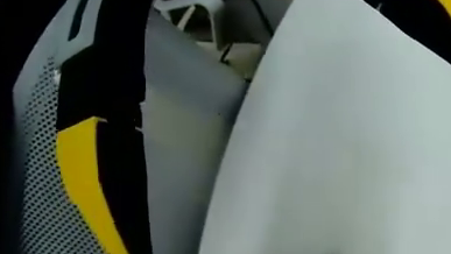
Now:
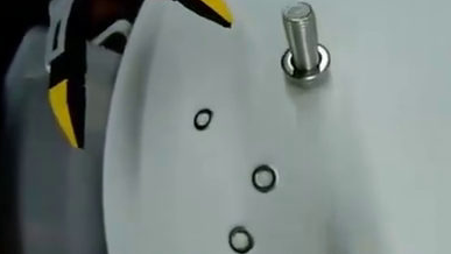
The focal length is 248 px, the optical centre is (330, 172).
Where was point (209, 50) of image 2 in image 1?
[422, 205]
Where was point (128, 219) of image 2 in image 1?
out of view
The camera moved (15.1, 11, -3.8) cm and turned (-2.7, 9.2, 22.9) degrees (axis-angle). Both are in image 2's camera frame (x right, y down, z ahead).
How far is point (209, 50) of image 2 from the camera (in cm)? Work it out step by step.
In image 1: (422, 205)
Lens distortion: too large to triangulate
Depth ≈ 19.4 cm
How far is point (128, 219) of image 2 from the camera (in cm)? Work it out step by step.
In image 1: out of view, so can't triangulate
Depth ≈ 16.4 cm
